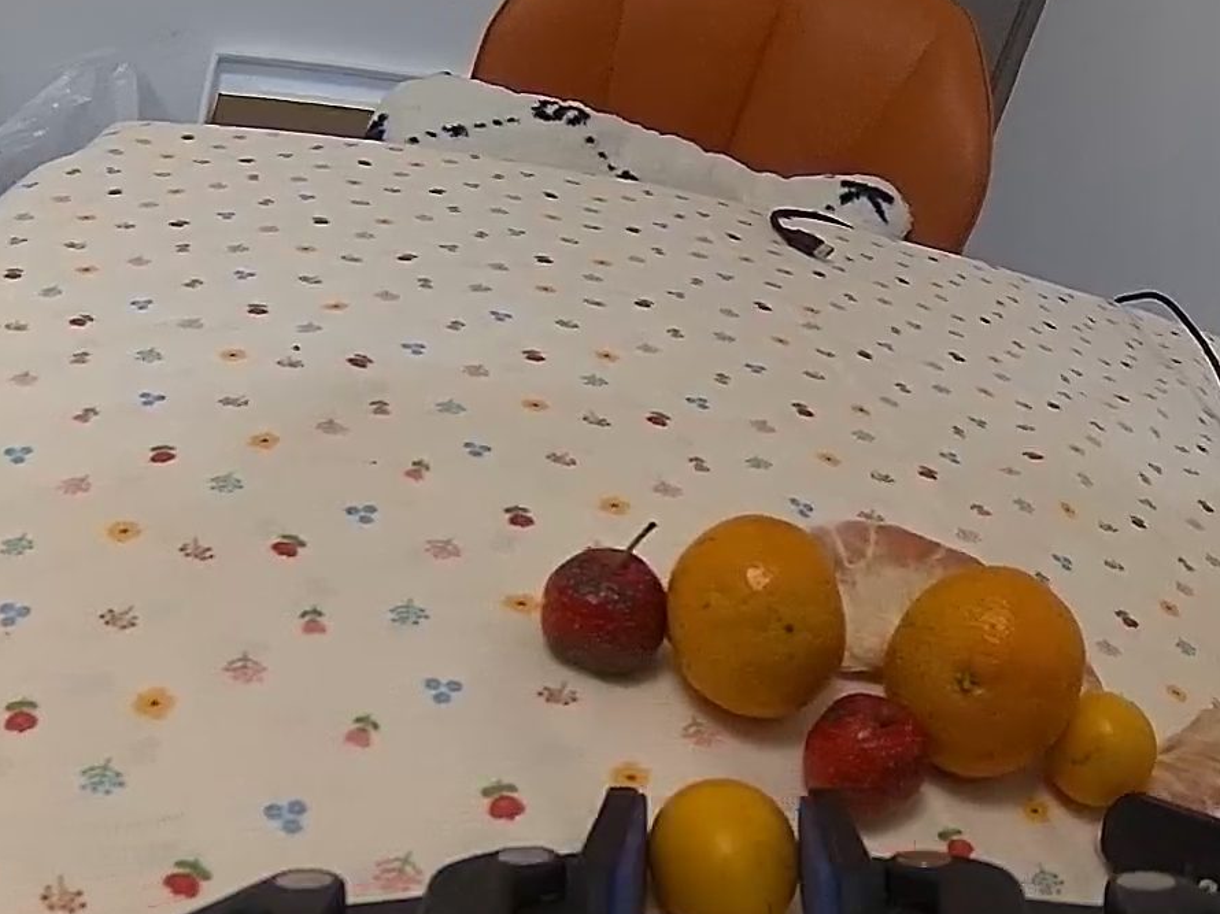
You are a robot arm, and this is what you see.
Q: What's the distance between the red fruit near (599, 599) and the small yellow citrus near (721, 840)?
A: 0.066 m
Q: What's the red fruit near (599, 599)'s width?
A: 0.025 m
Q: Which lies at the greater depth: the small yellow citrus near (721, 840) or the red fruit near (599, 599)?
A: the red fruit
